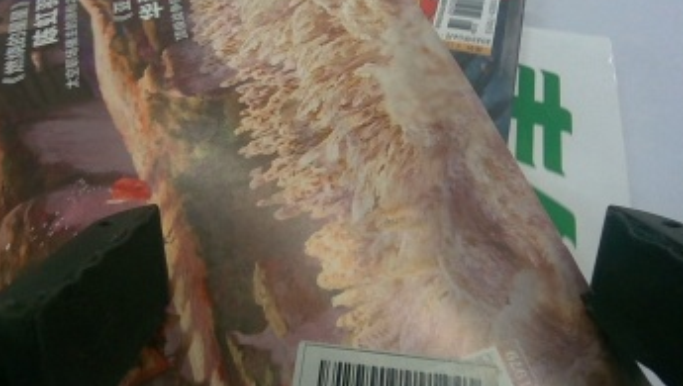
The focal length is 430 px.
how far away is the spot at (274,76) from the camera in this shot
In millimeters, please.
115 mm.
What's the depth of the spot at (179,280) in this frame? In millimeters, please.
88 mm.
quick q: the top magazine at pixel (357,177) under 130 mm from the cam? Yes or no?
Yes.
Which lies at a shorter distance from the camera: the spot at (274,90) or the spot at (131,365)?
The spot at (131,365).
Out of the spot at (10,62) and the spot at (676,18), which one is the farther away?
The spot at (676,18).
